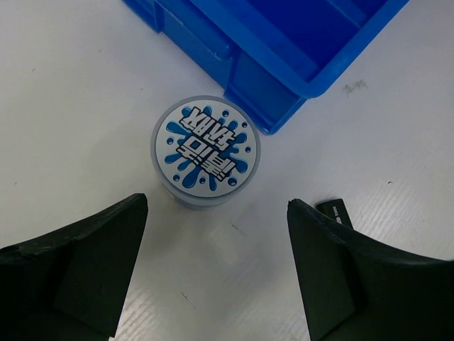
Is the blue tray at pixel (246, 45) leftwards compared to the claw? No
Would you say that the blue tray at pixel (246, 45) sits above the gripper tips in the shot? Yes.
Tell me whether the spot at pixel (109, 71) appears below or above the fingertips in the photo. In the photo, the spot at pixel (109, 71) is above the fingertips.
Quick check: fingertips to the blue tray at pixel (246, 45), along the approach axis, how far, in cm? Roughly 7.6 cm ahead of the tips.
